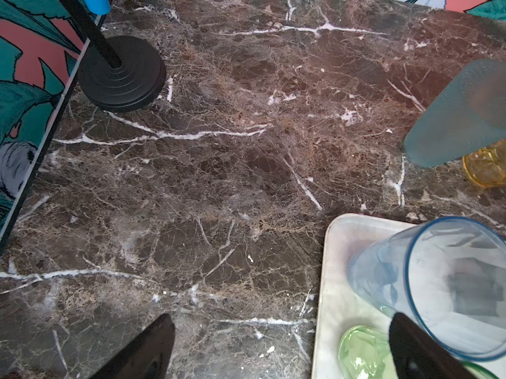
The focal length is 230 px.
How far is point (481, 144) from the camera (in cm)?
24.3
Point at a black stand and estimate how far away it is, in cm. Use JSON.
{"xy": [122, 71], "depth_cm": 31.1}
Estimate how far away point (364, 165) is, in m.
0.32
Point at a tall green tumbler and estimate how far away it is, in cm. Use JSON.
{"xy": [485, 106], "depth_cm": 21.9}
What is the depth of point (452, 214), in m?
0.31
